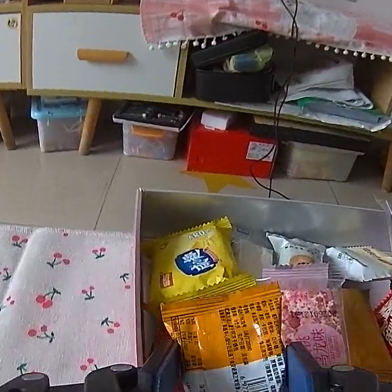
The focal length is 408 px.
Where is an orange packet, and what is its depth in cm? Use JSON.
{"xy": [229, 333], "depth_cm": 14.1}
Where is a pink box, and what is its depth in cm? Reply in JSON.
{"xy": [138, 268], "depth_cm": 22.2}
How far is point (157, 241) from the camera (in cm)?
27.6
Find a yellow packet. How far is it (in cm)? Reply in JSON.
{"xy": [194, 266], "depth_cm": 23.5}
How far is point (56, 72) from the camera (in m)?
0.836
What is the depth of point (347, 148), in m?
1.026
